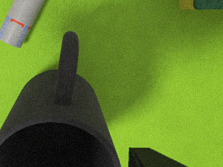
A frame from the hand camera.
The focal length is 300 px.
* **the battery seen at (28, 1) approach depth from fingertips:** 4 inches.
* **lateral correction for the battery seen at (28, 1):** Left.
